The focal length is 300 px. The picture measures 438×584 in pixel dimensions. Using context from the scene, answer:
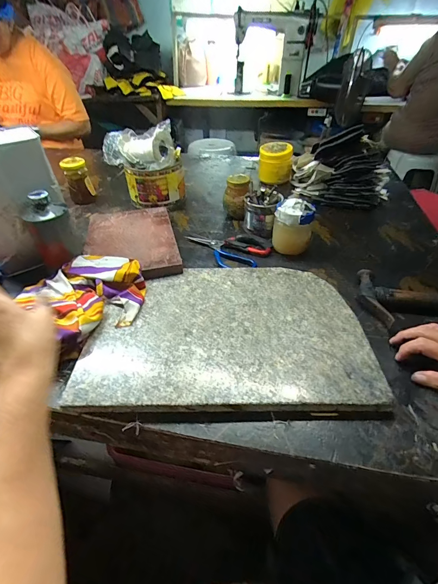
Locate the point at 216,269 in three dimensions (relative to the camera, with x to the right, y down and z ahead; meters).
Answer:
(-0.005, -0.041, 0.559)

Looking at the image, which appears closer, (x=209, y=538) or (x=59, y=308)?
(x=59, y=308)

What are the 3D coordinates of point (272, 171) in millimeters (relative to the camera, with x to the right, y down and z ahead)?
(153, -344, 867)

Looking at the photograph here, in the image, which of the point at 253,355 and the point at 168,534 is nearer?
the point at 253,355

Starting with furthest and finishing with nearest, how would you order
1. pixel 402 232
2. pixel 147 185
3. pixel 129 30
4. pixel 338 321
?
pixel 129 30
pixel 147 185
pixel 402 232
pixel 338 321

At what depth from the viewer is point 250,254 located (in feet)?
2.037

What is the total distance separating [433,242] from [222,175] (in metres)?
0.589

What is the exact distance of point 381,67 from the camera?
174.5cm

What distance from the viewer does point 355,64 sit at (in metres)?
1.626

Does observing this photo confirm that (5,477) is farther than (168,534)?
No

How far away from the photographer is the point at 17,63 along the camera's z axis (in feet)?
4.136

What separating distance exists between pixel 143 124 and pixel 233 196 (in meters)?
1.839

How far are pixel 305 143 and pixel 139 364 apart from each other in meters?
1.751

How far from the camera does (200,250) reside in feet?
2.105

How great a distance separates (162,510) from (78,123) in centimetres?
151.7

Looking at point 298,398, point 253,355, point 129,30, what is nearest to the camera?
point 298,398

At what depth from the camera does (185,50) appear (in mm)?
2051

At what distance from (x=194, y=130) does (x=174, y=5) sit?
0.778m

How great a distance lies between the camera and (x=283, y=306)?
0.484 m

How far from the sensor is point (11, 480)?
0.232 meters

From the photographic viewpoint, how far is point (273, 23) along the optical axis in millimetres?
1944

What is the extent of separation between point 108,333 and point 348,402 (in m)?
0.338

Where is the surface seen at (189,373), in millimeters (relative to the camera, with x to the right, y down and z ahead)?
(-38, 106, 394)
